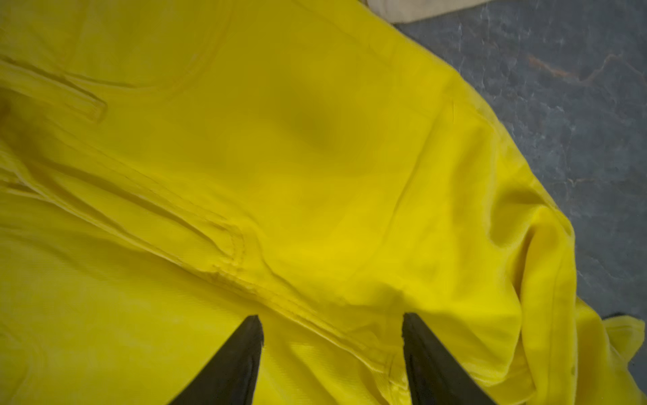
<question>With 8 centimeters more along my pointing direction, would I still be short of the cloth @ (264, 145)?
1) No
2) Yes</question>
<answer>2)</answer>
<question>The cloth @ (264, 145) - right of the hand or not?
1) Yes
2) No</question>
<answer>2)</answer>
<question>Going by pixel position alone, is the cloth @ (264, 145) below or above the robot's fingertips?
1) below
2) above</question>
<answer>2)</answer>
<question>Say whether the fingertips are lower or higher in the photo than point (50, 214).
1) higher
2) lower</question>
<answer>2)</answer>
